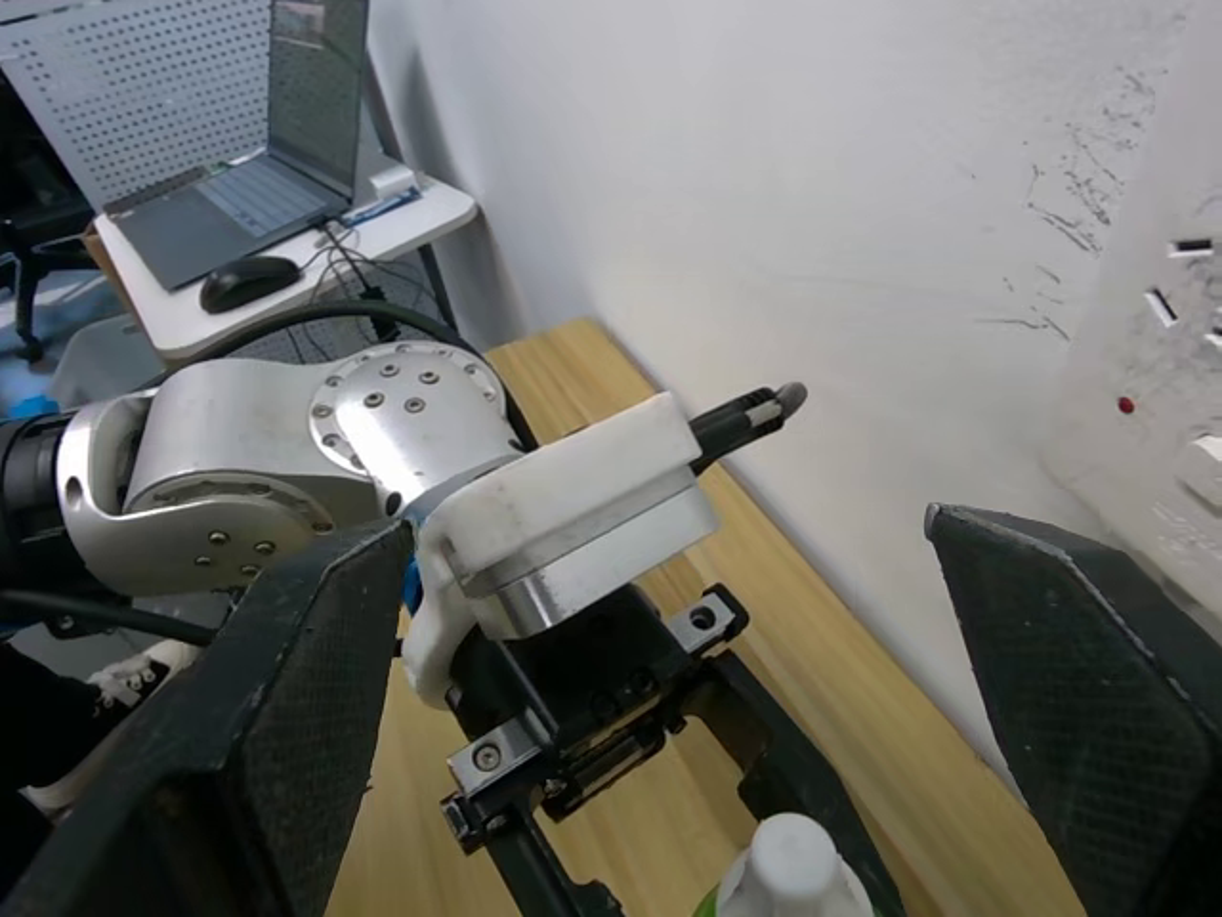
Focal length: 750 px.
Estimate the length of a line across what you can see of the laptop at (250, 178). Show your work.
Real size ≈ 35.5 cm
Opposite edges: (164, 287), (364, 36)
Size in the image = √((364 - 164)² + (287 - 36)²) = 321 px
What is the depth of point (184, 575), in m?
0.203
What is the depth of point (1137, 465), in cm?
16.4
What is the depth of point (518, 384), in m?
0.545
